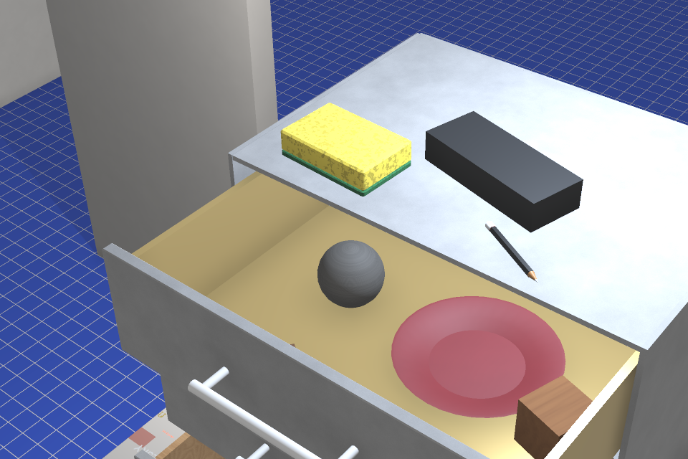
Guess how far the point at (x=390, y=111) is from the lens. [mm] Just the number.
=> 1124
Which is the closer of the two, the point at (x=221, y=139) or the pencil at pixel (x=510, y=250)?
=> pencil at pixel (x=510, y=250)
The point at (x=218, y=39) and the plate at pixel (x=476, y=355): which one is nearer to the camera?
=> plate at pixel (x=476, y=355)
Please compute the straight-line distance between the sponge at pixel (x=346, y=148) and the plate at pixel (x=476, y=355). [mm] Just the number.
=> 229
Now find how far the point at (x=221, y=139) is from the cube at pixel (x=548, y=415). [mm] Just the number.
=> 1659
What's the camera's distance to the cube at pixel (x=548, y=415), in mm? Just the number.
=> 895
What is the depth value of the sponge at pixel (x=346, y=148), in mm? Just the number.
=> 1017
